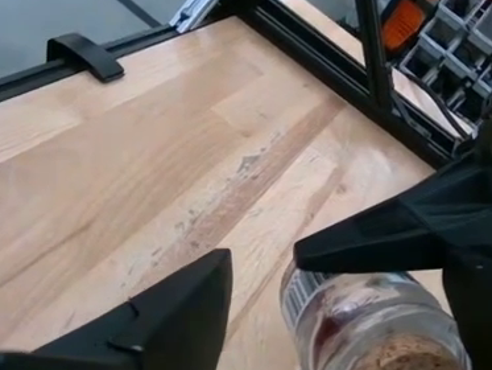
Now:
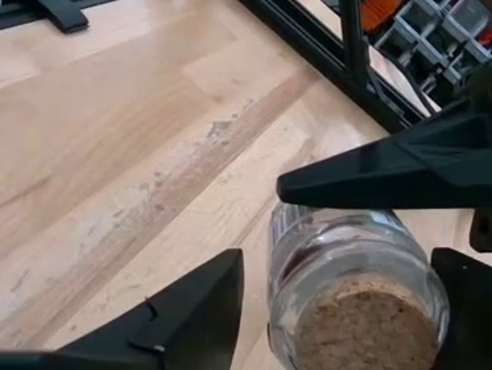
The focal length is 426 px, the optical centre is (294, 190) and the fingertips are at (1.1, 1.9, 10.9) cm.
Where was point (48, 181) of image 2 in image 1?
[91, 225]
